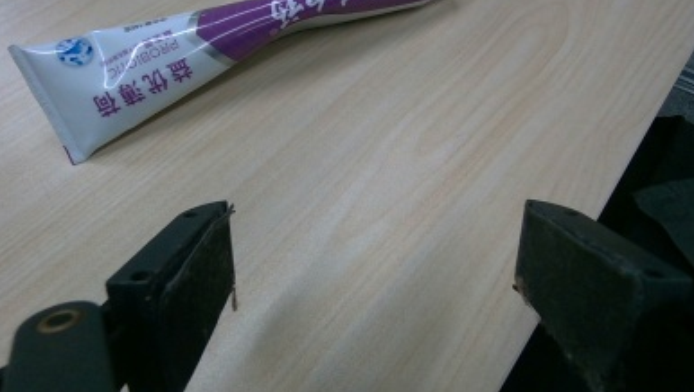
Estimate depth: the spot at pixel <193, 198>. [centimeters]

14.4

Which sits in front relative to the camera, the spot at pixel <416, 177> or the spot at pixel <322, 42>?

spot at pixel <416, 177>

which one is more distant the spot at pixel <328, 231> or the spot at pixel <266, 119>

spot at pixel <266, 119>

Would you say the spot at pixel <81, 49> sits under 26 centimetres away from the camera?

Yes.

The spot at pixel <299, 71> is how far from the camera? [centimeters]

17.7

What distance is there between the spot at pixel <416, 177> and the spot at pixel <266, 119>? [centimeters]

6.6

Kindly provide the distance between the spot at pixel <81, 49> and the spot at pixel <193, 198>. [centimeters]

7.0

